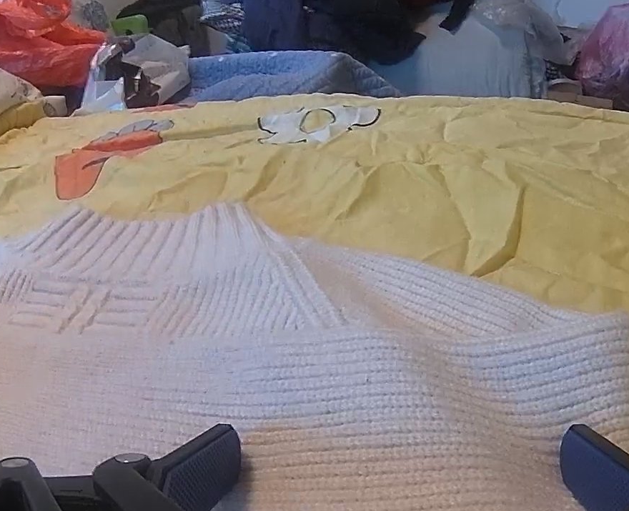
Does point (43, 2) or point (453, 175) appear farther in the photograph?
point (43, 2)

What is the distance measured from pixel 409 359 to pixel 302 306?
0.057 meters

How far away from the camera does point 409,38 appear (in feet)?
4.717

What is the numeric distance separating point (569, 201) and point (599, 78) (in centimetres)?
148.3

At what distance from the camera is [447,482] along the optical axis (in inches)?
4.90

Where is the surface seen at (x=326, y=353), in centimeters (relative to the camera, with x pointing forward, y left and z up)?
(17.4, -0.4, -3.2)

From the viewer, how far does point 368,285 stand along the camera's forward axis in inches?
8.47

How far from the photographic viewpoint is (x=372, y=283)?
0.217 m

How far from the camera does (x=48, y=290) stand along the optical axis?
255 millimetres

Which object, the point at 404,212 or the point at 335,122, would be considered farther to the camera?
the point at 335,122

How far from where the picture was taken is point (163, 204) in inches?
12.92

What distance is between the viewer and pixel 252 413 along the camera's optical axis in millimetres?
162

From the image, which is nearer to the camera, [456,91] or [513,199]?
[513,199]

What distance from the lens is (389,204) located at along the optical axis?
289mm

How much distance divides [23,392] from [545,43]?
1.679m

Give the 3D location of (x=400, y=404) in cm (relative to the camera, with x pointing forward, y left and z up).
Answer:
(14.6, -2.4, -4.2)

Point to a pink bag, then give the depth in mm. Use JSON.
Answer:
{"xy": [622, 43], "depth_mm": 1382}

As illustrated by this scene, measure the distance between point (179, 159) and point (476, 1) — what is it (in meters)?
1.395
